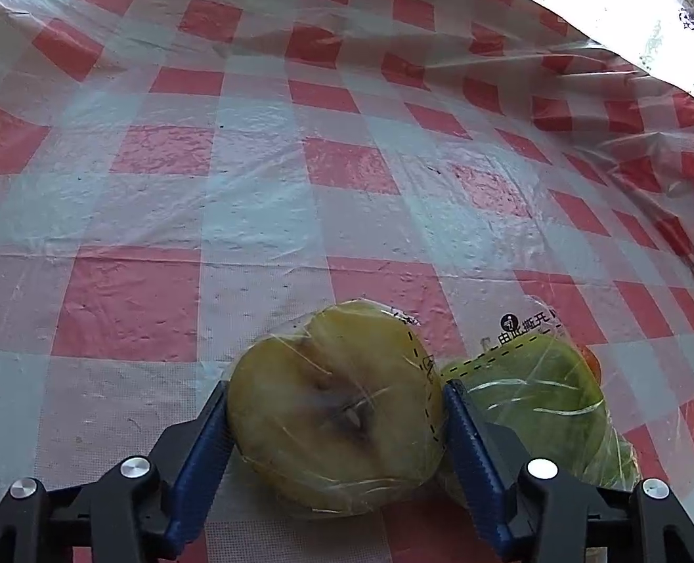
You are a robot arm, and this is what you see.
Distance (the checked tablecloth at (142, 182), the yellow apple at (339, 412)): 15.6 cm
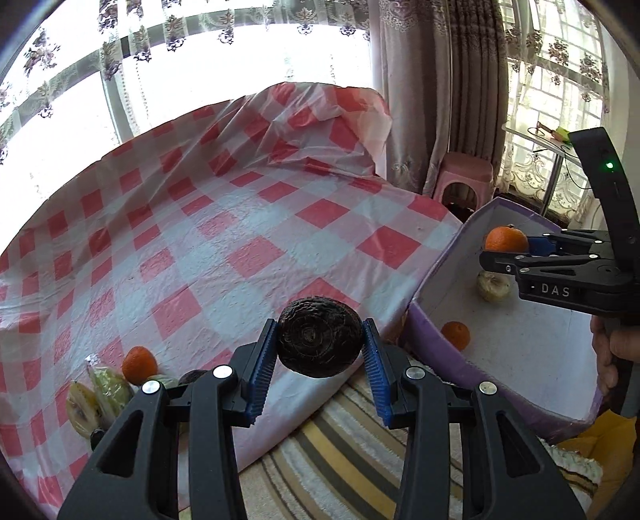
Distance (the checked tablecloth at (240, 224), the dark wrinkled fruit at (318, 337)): 27.4 cm
